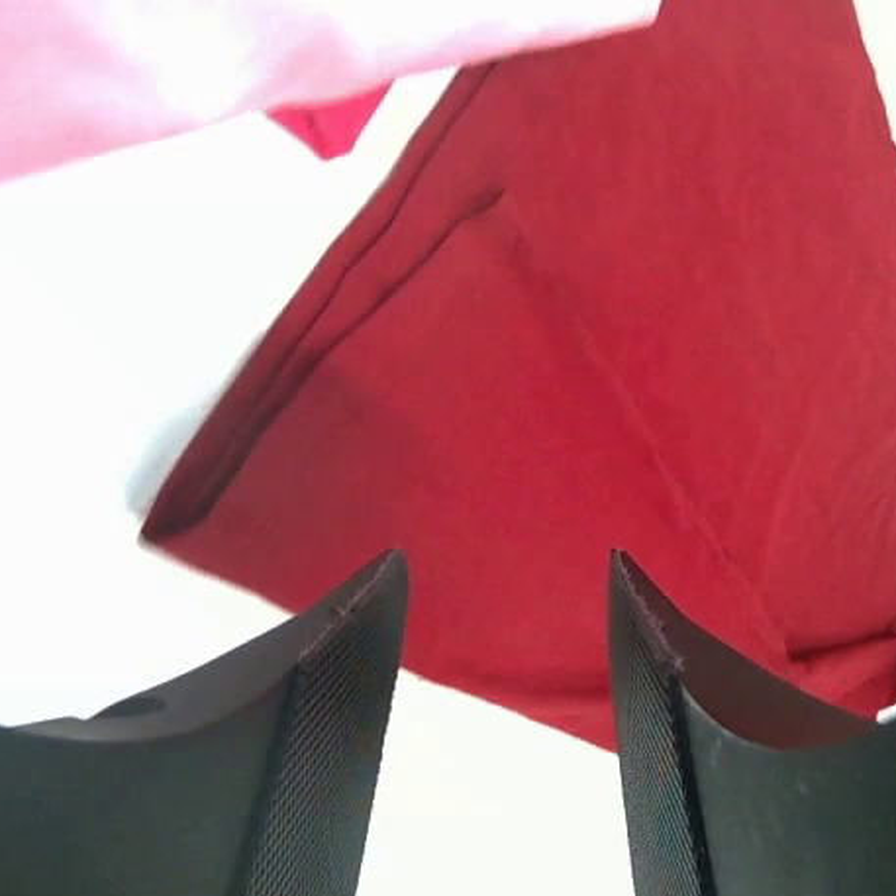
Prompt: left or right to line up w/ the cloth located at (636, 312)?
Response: Right

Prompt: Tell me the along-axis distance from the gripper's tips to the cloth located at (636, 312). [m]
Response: 0.17 meters

